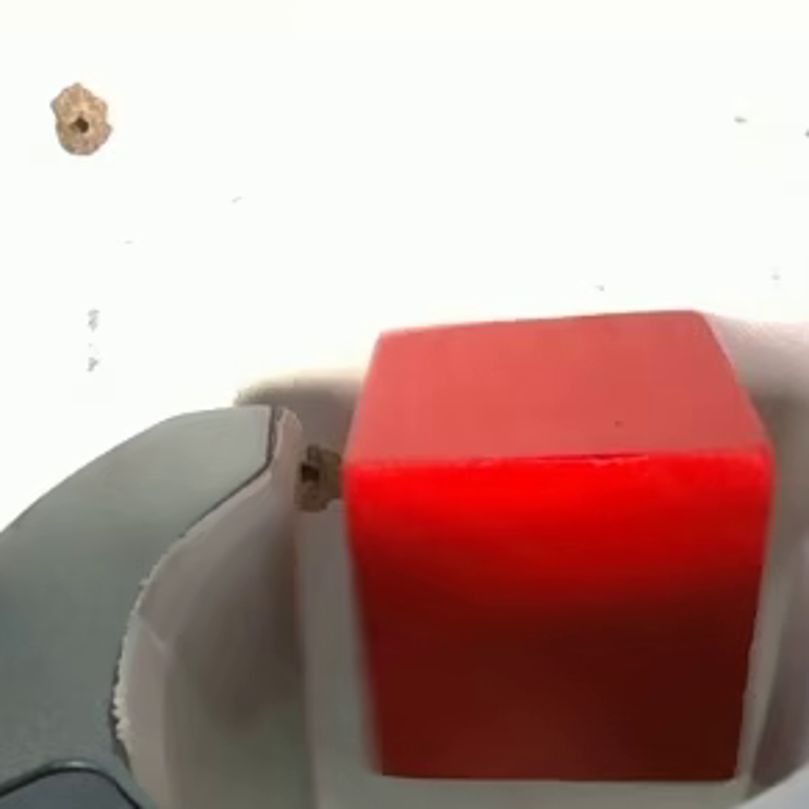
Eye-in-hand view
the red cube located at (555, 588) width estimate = 0.039 m
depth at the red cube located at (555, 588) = 0.105 m
